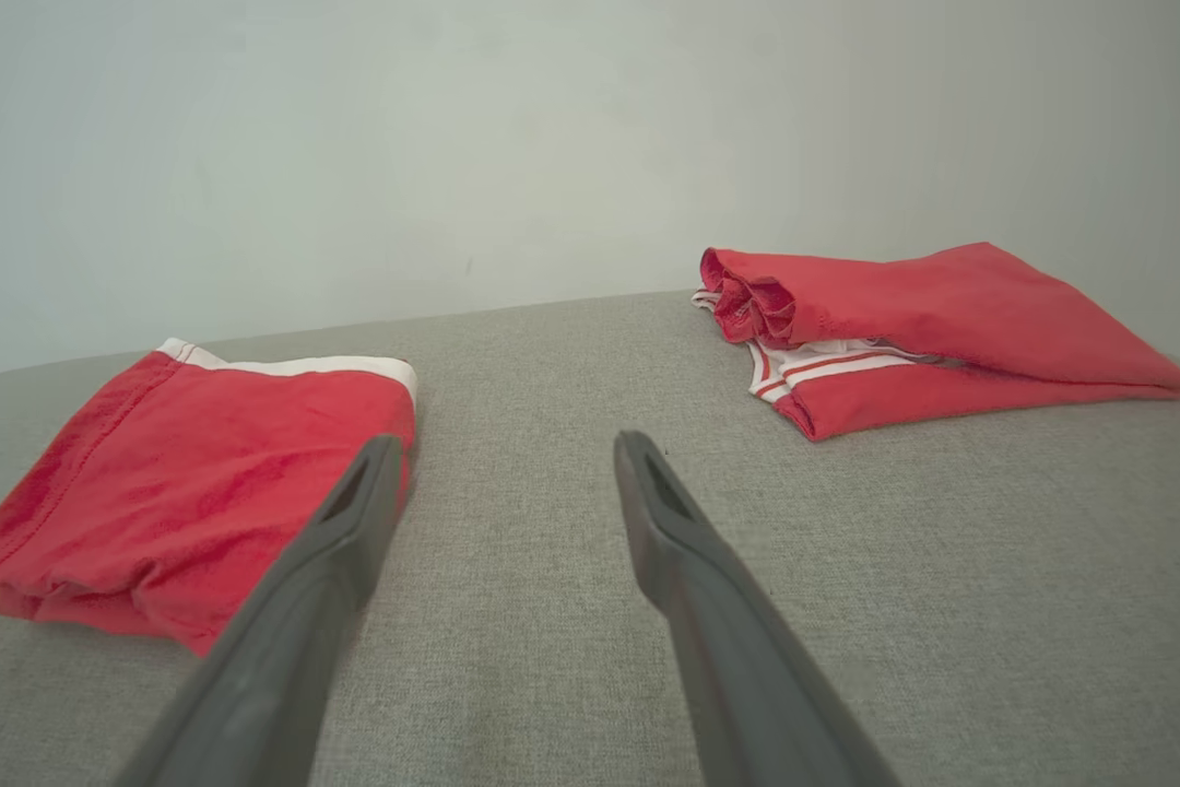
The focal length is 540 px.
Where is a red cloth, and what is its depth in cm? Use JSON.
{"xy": [183, 477], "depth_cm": 22.3}
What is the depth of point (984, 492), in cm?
21.7
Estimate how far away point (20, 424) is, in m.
0.361
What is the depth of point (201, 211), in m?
0.601
